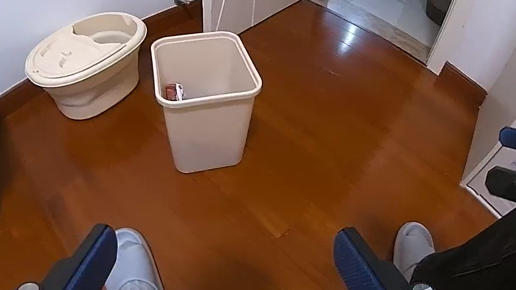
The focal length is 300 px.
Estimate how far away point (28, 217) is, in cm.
61.5
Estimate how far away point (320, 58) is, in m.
1.028
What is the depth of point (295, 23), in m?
1.207
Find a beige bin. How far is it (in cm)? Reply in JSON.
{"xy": [207, 126], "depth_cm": 60.3}
